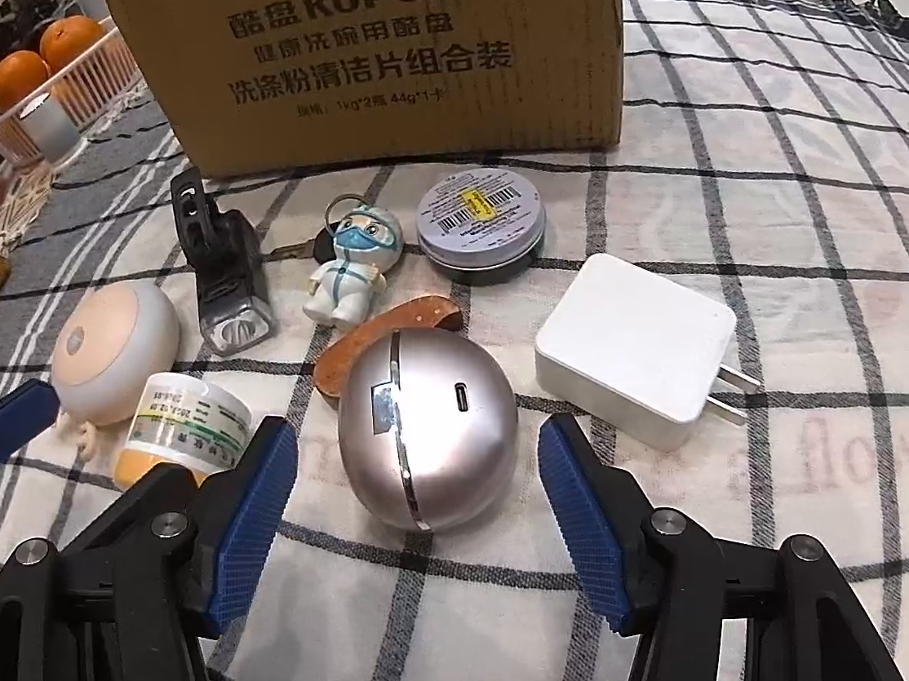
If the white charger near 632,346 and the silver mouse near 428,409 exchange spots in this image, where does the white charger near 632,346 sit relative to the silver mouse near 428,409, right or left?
left
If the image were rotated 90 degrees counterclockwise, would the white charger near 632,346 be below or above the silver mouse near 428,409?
above
